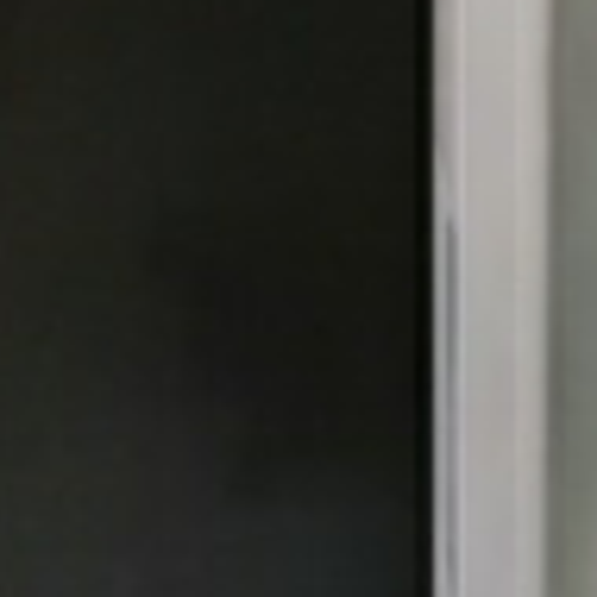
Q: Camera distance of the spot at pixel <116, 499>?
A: Maybe 12.9 cm.
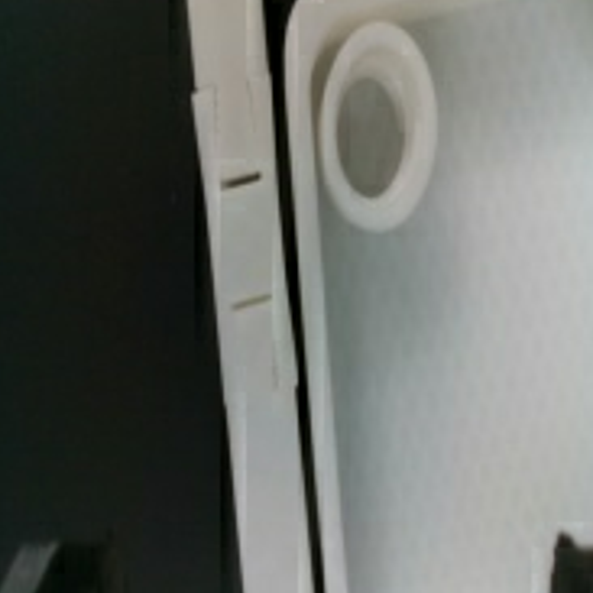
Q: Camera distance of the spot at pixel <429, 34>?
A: Maybe 17.1 cm.
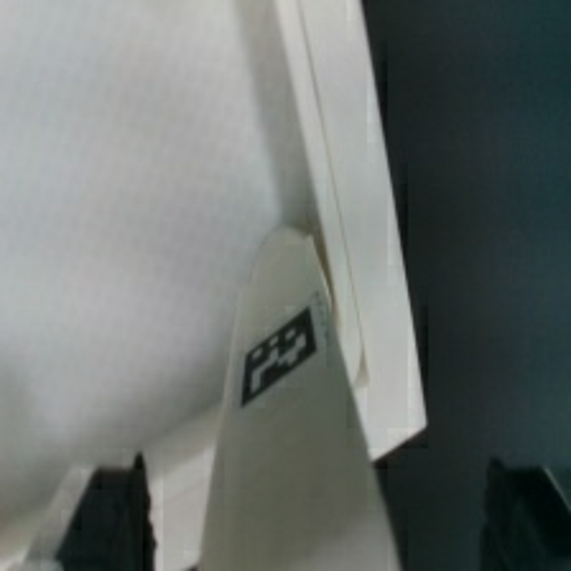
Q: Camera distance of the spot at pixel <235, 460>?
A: Maybe 8.2 cm.
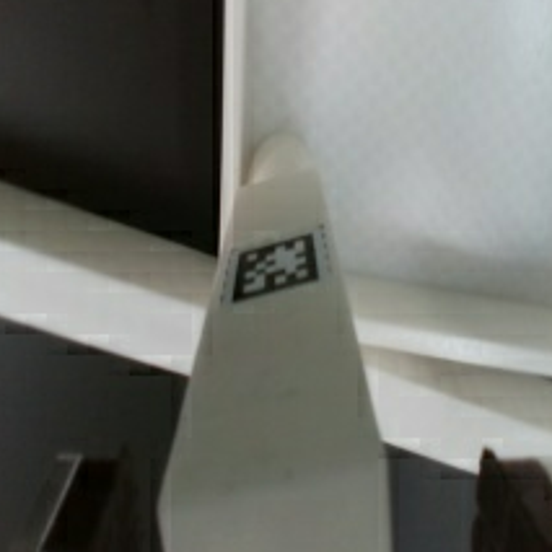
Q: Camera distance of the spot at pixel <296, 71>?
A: Maybe 17.8 cm.
